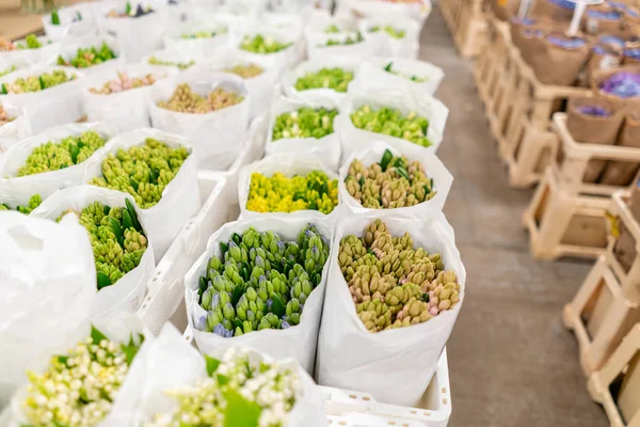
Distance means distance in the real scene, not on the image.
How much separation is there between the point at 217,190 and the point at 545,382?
1.54 metres

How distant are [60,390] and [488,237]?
2.35 meters

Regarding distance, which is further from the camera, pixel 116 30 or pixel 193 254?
pixel 116 30

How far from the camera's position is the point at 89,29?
2717 mm

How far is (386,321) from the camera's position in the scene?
3.29 feet

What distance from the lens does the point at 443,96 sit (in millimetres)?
4262

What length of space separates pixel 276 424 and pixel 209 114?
4.27ft

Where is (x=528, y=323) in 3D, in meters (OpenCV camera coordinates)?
(0.98, 0.52, 2.09)

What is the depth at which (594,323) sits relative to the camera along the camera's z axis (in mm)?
1895

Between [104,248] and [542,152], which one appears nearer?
[104,248]

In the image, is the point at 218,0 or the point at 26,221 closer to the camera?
the point at 26,221

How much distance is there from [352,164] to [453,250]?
53 centimetres

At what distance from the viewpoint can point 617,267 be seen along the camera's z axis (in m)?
1.75

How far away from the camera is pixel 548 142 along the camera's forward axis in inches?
110

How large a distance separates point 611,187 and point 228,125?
73.4 inches

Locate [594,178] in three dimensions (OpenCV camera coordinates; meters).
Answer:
(1.36, -0.17, 2.20)

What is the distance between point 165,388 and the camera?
2.49 feet

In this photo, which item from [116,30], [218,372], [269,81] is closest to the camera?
[218,372]

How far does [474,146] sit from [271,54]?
1864mm

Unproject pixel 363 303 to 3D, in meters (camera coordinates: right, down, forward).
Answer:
(0.10, 0.20, 1.01)

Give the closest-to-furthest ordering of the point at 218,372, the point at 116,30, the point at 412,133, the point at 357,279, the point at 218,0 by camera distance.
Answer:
the point at 218,372
the point at 357,279
the point at 412,133
the point at 116,30
the point at 218,0

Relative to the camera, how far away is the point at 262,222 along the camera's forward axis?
129cm

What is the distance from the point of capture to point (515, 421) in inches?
66.5
